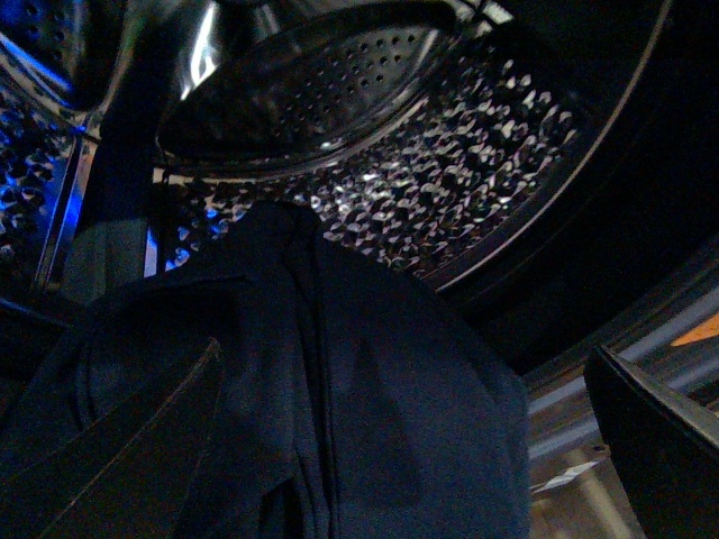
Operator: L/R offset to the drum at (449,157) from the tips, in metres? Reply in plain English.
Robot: Should be 0.089 meters to the right.
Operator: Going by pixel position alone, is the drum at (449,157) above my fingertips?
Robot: Yes.
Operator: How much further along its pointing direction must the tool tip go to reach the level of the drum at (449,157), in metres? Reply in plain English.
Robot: Around 0.407 meters to go.
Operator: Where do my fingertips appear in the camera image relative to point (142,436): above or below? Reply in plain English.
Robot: In the camera image, the fingertips are above point (142,436).
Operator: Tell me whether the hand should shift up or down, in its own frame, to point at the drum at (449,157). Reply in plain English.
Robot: You'd move down.
